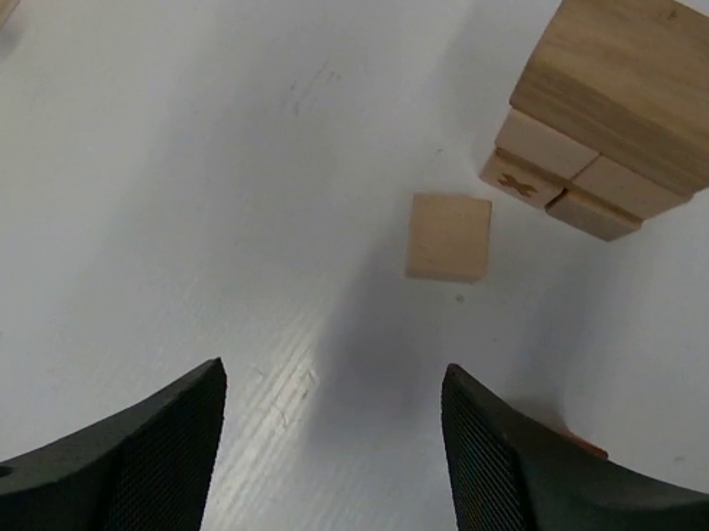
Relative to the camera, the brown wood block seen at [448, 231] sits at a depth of 21.2 cm.
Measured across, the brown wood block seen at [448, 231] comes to 3.0 cm.
